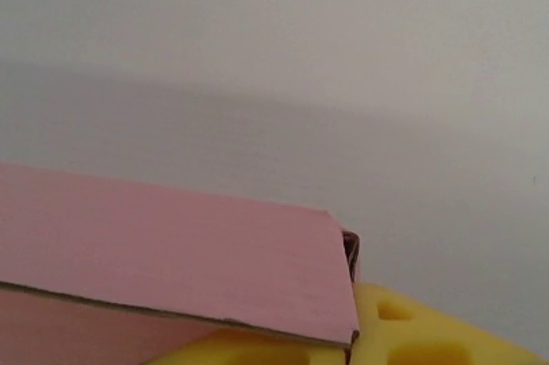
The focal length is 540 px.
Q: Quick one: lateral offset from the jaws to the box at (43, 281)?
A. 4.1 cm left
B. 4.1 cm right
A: A
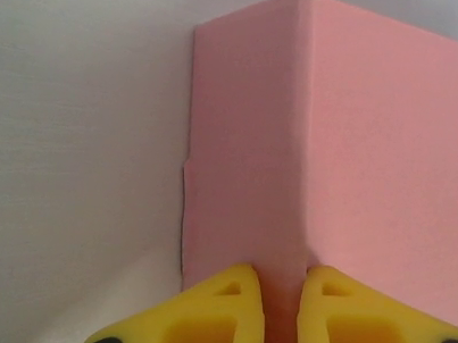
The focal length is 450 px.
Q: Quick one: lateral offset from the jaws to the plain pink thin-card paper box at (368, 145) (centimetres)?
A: 1.9 cm right
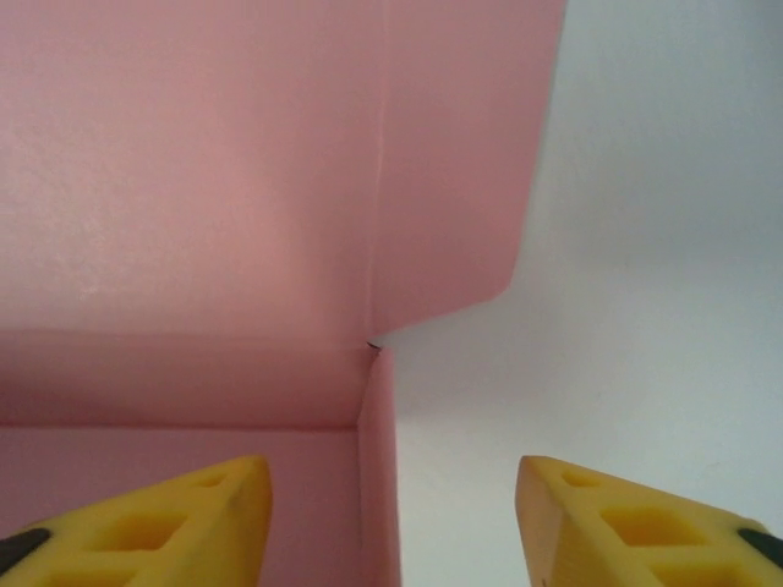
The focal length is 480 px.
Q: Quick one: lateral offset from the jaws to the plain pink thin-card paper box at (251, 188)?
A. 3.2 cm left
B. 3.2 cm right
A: A
